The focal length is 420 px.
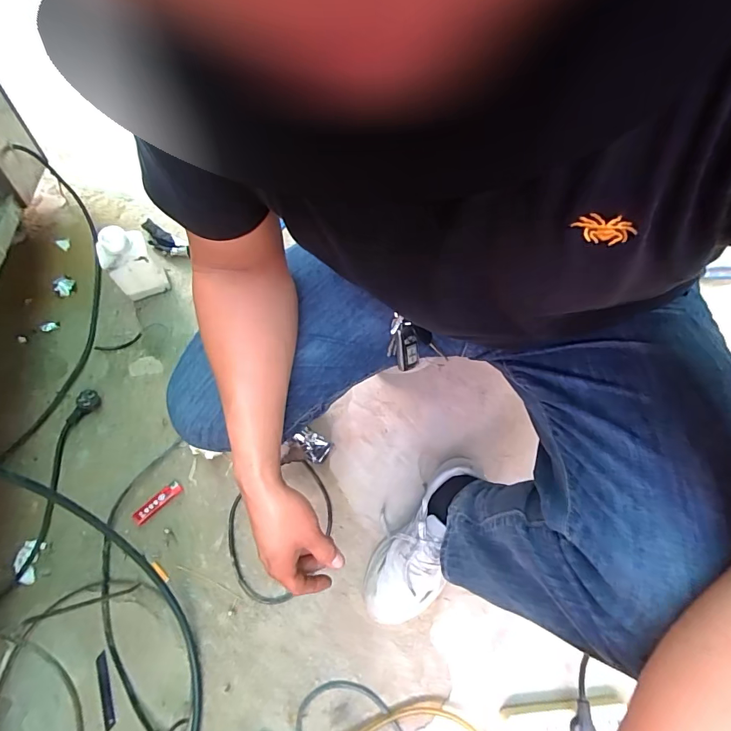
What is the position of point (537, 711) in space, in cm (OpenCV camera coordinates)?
(24.6, 49.5, 60.6)

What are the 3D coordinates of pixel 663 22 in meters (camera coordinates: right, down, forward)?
(0.093, -0.107, 0.132)

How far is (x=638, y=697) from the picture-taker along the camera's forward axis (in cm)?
22.8

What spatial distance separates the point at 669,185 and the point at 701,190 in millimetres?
10

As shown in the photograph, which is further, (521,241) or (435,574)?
(435,574)

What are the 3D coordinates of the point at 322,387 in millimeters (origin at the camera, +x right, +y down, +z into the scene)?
(-52, 27, 508)

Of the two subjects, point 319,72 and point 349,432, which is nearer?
point 319,72

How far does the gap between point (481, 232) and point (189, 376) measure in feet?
1.303

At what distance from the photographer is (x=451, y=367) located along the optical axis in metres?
0.792

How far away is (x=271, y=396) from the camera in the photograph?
447 millimetres

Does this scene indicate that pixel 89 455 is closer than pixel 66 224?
Yes

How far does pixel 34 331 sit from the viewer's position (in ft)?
2.598

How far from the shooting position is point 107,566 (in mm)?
651

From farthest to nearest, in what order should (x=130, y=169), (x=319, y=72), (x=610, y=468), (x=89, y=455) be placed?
(x=130, y=169), (x=89, y=455), (x=610, y=468), (x=319, y=72)

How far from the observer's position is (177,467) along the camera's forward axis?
71.5 centimetres

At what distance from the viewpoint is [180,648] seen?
0.623 metres

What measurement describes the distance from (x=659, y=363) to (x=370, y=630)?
56.7 centimetres

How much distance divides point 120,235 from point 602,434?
76.1 cm

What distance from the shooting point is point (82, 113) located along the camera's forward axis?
1007 mm

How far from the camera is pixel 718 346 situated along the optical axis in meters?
0.358

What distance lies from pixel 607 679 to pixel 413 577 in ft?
1.077

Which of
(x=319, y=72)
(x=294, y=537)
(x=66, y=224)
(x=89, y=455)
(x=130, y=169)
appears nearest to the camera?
(x=319, y=72)

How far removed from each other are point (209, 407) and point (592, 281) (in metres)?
0.416
